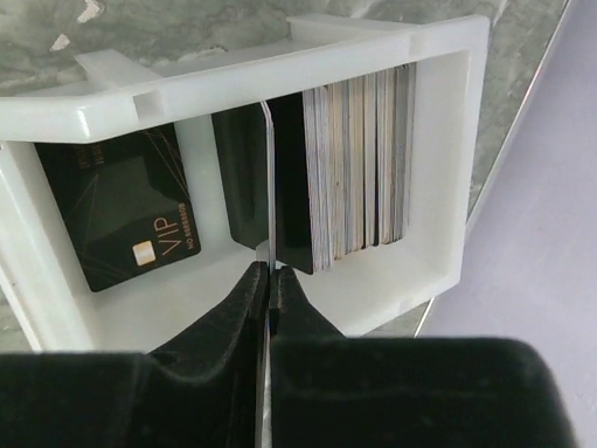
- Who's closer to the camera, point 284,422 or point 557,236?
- point 284,422
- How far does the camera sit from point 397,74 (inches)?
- approx. 7.1 inches
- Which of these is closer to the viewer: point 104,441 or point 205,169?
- point 104,441
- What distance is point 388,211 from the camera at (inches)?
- approx. 8.4 inches
